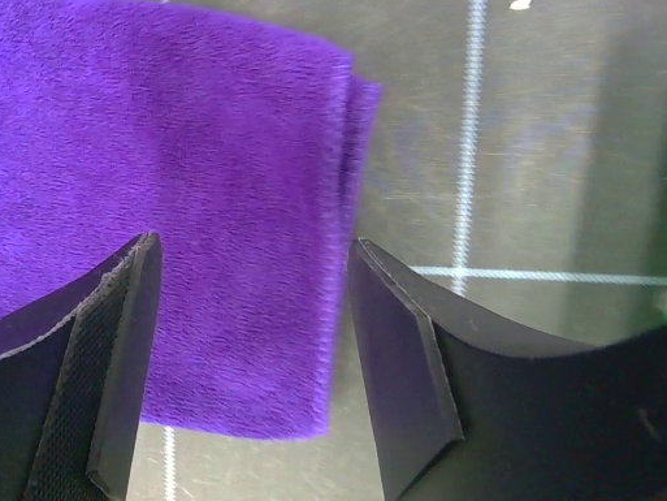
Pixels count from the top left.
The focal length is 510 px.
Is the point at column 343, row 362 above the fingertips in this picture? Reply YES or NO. NO
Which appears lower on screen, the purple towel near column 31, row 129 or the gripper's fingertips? the gripper's fingertips
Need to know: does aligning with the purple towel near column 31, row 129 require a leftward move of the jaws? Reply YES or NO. YES
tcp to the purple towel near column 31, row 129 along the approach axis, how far about 0.046 m
